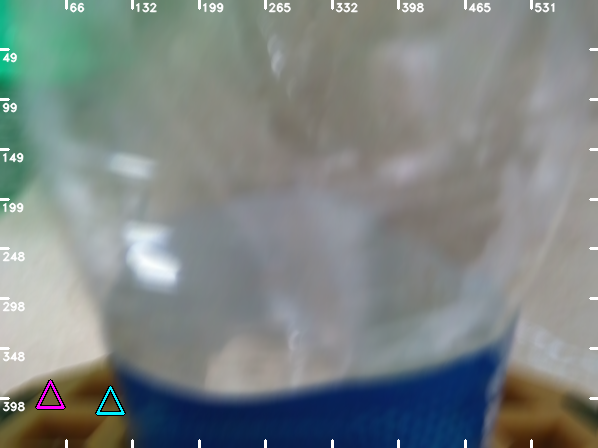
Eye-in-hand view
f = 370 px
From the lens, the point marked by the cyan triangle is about 7.0cm away.
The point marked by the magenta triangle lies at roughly 6.4cm from the camera.
